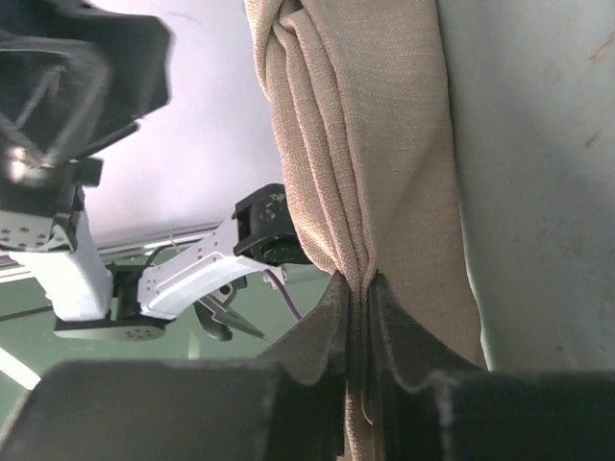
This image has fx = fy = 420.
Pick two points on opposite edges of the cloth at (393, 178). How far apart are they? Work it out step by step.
Physical size ≈ 6.4 cm
Edge pixels: (287, 193), (454, 170)
Apparent size = sqrt((454 - 287)^2 + (193 - 170)^2) = 169 px
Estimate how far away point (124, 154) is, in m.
0.717
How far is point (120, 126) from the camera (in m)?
0.260
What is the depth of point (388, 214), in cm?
14.0
